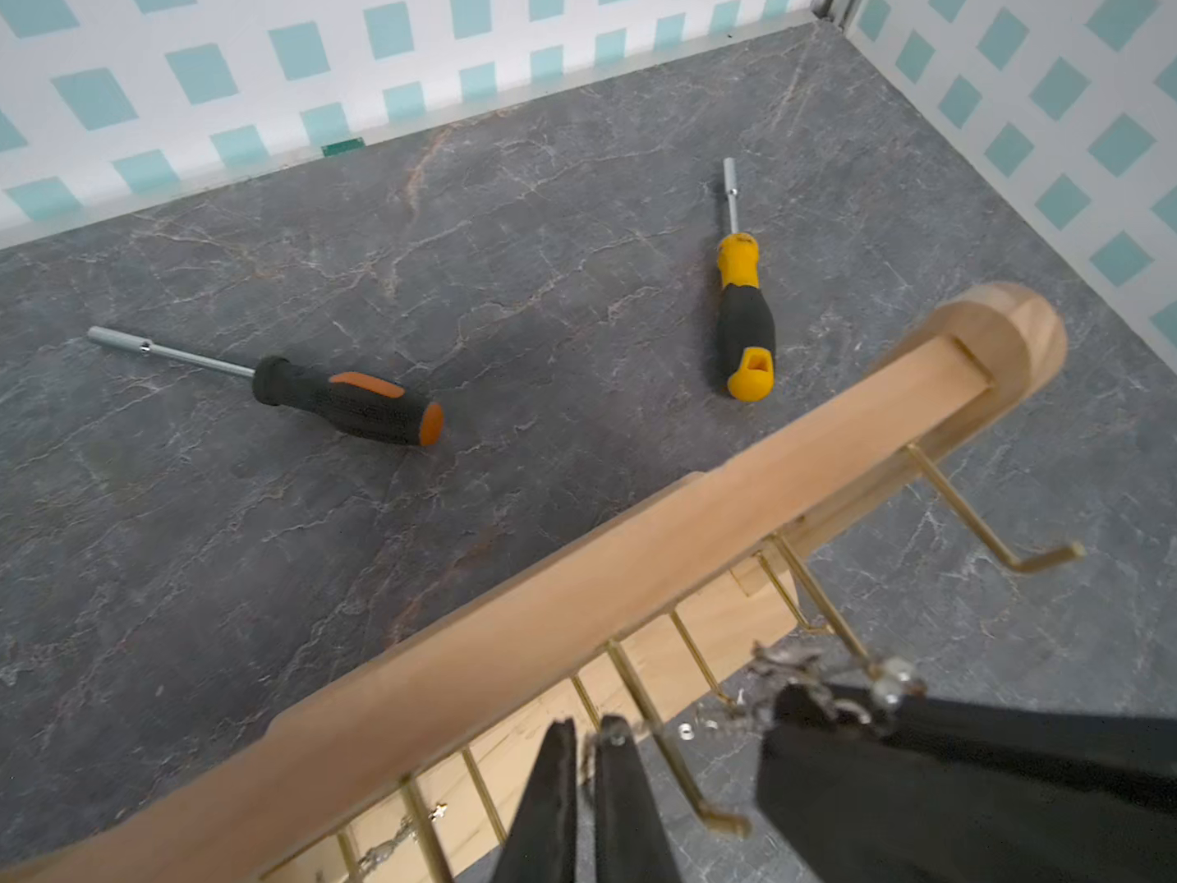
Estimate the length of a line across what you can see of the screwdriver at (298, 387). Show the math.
Real span ≈ 20.2 cm
Edges: (89, 329), (442, 427)
Span in the image = sqrt((442 - 89)^2 + (427 - 329)^2) = 366 px
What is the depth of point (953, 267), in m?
0.394
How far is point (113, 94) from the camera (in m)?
0.329
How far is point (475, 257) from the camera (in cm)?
35.8
